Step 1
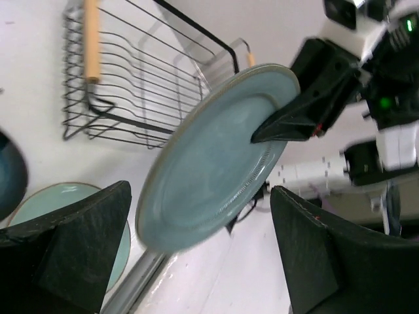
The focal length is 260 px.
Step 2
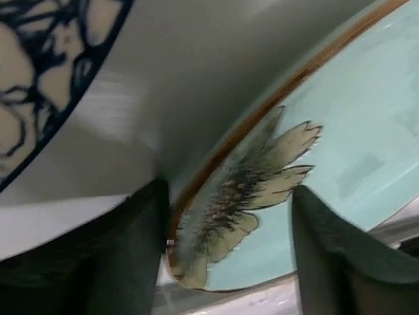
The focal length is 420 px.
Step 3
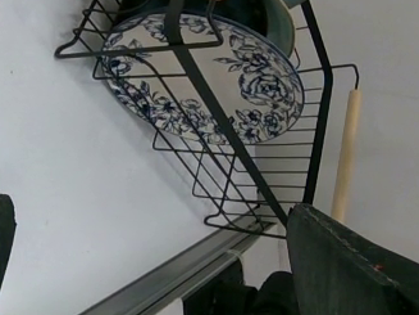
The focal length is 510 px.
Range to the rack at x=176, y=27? About 408 mm
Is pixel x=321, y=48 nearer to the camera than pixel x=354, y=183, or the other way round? Pixel x=321, y=48
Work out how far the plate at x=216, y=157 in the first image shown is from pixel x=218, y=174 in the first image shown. About 28 mm
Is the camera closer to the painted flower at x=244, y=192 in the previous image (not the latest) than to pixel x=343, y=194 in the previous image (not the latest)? Yes
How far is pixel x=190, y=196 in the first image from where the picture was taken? About 268 mm
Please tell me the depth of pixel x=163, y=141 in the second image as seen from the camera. About 130 mm
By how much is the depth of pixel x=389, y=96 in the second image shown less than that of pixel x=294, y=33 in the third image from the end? 583 mm
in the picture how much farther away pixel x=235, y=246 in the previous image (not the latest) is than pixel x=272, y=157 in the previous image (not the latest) About 42 mm
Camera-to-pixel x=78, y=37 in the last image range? About 505 mm
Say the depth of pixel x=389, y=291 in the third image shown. About 83 mm
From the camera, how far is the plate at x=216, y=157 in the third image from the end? About 267 mm
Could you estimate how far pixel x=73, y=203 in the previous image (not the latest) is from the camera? About 136 mm
